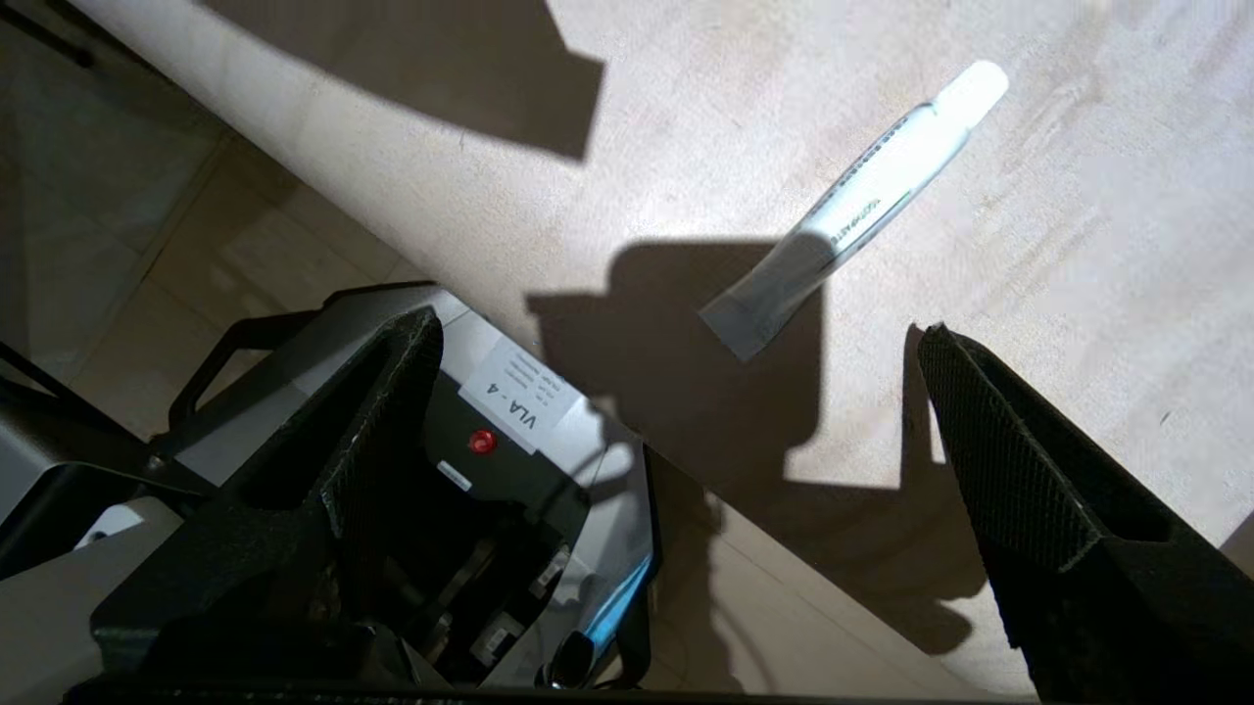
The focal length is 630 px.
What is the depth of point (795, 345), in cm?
13.6
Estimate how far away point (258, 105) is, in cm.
14.8
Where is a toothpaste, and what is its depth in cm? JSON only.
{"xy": [921, 143], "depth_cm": 12.2}
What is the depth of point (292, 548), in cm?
6.8
